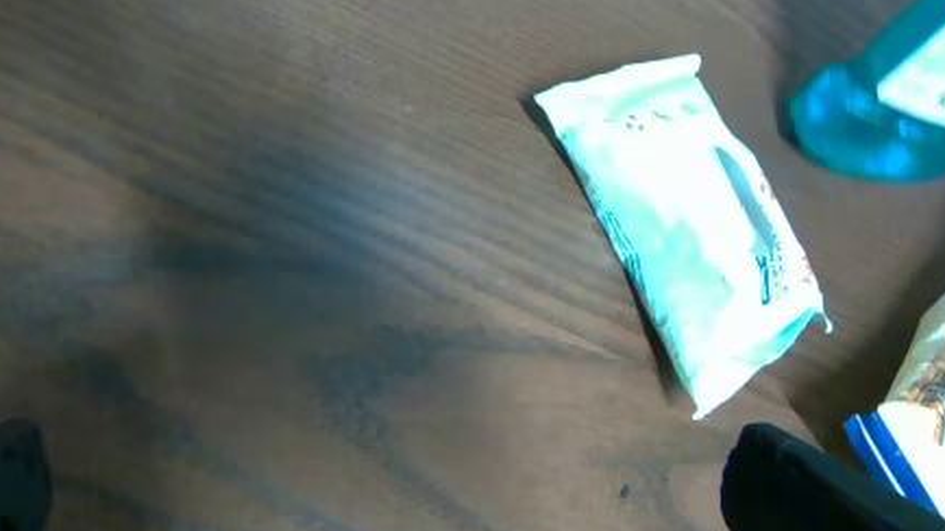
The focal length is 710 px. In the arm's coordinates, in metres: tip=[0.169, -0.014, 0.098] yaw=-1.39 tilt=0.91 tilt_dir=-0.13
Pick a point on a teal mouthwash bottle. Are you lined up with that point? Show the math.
Teal mouthwash bottle: at (896, 114)
Where the gripper would land, going straight down: (229, 483)
Gap right in the picture ≈ 0.261 m
Gap up in the picture ≈ 0.149 m
Picture right, in the arm's axes = (cos(yaw), sin(yaw)) = (cos(-1.39), sin(-1.39)) = (0.180, -0.984)
Picture up, in the arm's axes = (-sin(yaw), cos(yaw)) = (0.984, 0.180)
Move = gap right * picture right + gap up * picture up = 0.261 * (0.180, -0.984) + 0.149 * (0.984, 0.180) = (0.194, -0.230) m
Goal = tip + move = (0.169, -0.014) + (0.194, -0.230) = (0.363, -0.244) m
Length of the move = sqrt(0.194^2 + (-0.230)^2) = 0.301 m
Lined up (within 0.02 m)? 0.301 >= 0.02, so no
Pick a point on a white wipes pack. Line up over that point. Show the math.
White wipes pack: at (684, 201)
Where the gripper would land, going straight down: (229, 483)
Gap right in the picture ≈ 0.139 m
Gap up in the picture ≈ 0.091 m
Picture right, in the arm's axes = (cos(yaw), sin(yaw)) = (cos(-1.39), sin(-1.39)) = (0.180, -0.984)
Picture up, in the arm's axes = (-sin(yaw), cos(yaw)) = (0.984, 0.180)
Move = gap right * picture right + gap up * picture up = 0.139 * (0.180, -0.984) + 0.091 * (0.984, 0.180) = (0.115, -0.120) m
Goal = tip + move = (0.169, -0.014) + (0.115, -0.120) = (0.284, -0.134) m
Length of the move = sqrt(0.115^2 + (-0.120)^2) = 0.166 m
Lined up already (within 0.02 m)? 0.166 >= 0.02, so no
